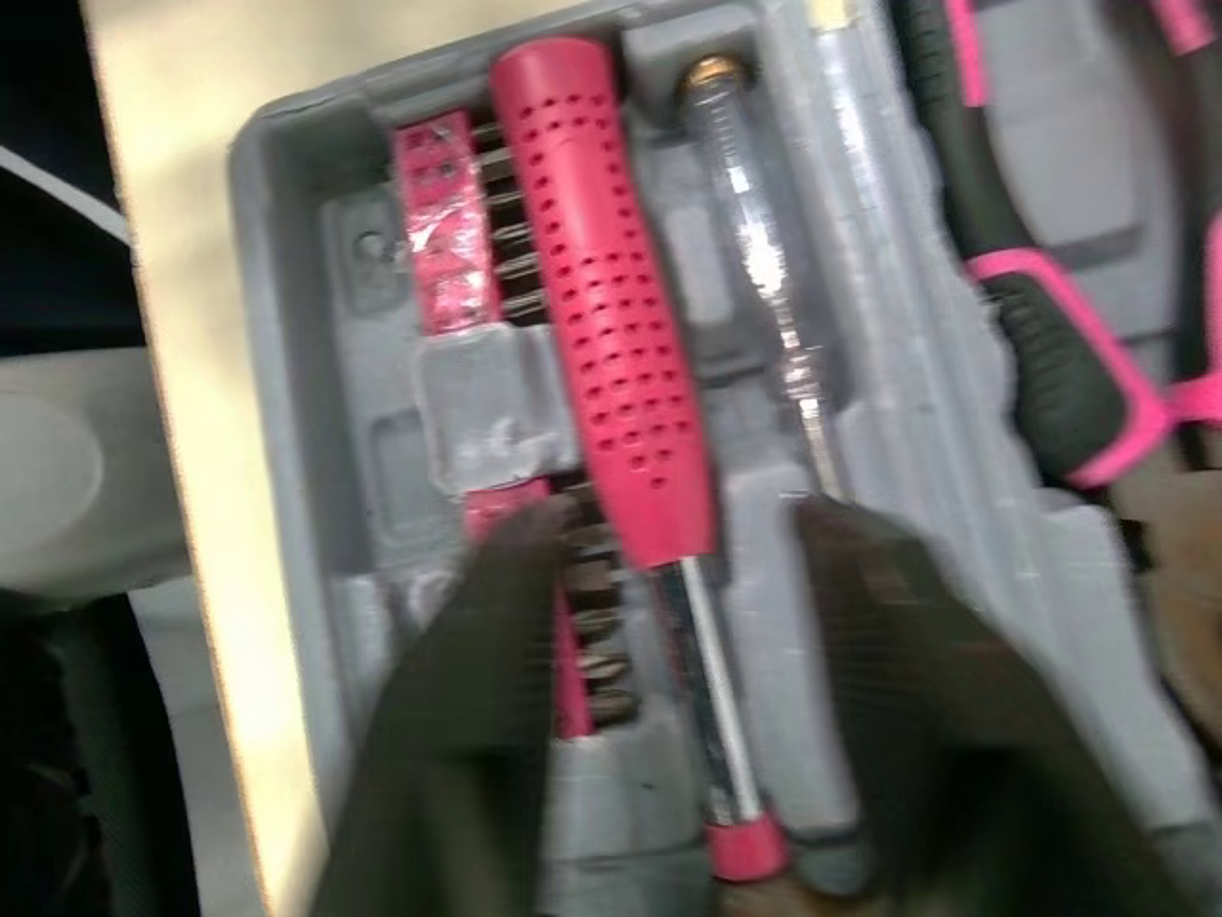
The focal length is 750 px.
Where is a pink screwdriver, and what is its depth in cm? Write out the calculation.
Pixel: (611, 325)
Edges: (542, 41), (757, 879)
Size in the image = √((757 - 542)² + (879 - 41)²) = 865 px
Actual size ≈ 15.8 cm
Depth = focal length · actual size / size in the image = 750 · 15.8 / 865 = 13.7 cm
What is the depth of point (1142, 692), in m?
0.119
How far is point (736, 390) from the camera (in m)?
0.142
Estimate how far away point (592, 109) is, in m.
0.143
